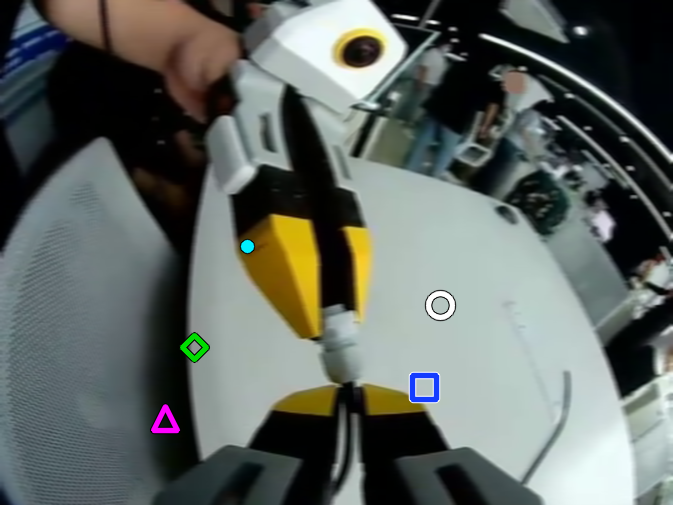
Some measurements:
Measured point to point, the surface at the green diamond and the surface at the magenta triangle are 8.8 centimetres apart.
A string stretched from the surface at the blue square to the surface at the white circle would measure 15.5 centimetres.
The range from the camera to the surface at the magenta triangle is 19.2 centimetres.
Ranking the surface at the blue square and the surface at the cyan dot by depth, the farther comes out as the surface at the blue square.
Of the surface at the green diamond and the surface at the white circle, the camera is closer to the surface at the green diamond.
